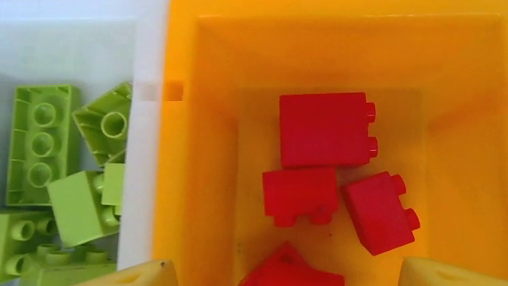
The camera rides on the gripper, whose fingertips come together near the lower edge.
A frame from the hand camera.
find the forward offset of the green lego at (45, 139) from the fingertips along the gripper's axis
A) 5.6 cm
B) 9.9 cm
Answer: B
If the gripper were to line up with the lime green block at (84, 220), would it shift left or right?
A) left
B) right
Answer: A
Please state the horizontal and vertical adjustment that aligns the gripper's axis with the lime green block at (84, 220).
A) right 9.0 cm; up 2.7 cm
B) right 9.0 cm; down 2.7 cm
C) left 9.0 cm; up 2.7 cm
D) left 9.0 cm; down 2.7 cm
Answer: D
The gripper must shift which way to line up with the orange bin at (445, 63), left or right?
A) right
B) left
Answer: A
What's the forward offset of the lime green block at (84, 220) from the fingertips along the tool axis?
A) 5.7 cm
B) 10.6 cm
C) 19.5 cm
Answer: A
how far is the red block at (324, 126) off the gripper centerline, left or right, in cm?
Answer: right 1.7 cm
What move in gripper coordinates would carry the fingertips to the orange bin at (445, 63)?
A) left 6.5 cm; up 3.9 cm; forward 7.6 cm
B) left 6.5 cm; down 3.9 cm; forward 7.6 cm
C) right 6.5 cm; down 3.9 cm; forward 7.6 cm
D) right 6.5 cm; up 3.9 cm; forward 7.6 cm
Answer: D
